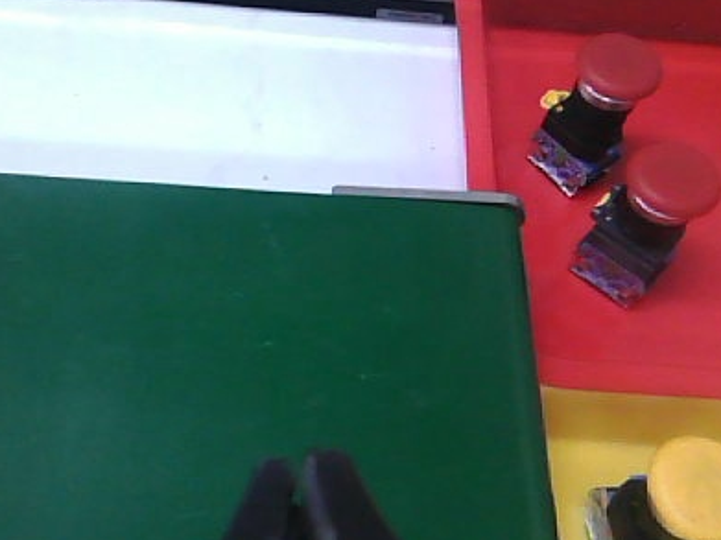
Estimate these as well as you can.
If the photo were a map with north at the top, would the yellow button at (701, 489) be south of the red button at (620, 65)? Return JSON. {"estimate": "yes"}
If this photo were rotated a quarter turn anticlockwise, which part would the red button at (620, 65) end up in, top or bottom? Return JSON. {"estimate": "top"}
